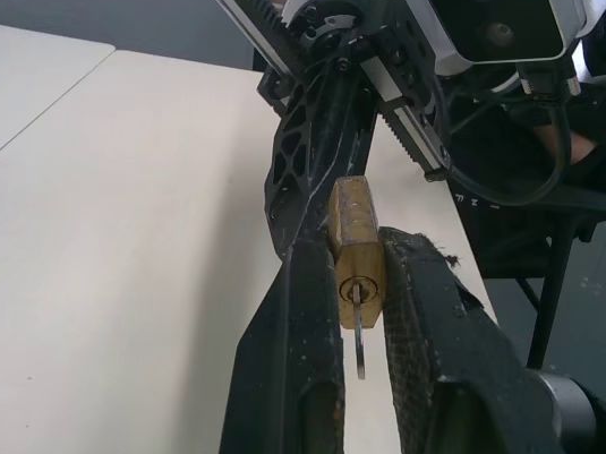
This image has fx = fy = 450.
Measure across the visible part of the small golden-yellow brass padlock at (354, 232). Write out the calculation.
Real size ≈ 3.5 cm
Edge pixels: (347, 177), (367, 328)
Size in pixels = √((367 - 347)² + (328 - 177)²) = 152 px
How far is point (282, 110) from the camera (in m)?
0.16
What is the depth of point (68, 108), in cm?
41.3
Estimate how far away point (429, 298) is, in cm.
6.8
